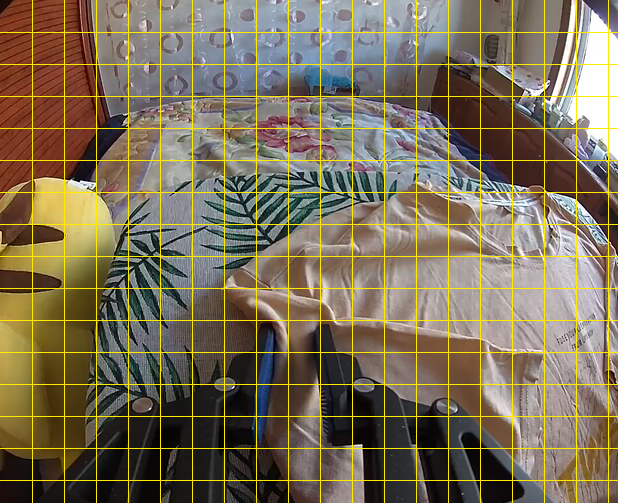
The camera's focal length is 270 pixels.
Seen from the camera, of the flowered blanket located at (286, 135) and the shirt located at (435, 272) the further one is the flowered blanket.
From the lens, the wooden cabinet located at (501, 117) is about 1157mm away.
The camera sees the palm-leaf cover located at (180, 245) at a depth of 152mm.
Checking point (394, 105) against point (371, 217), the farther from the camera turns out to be point (394, 105).
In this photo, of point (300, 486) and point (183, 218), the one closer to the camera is point (300, 486).
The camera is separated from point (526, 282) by 159mm.
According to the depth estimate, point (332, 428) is 63mm from the camera.
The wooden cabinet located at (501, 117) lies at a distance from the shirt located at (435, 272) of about 1663mm.
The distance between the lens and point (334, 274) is 142mm.
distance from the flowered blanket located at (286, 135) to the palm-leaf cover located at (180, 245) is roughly 714mm
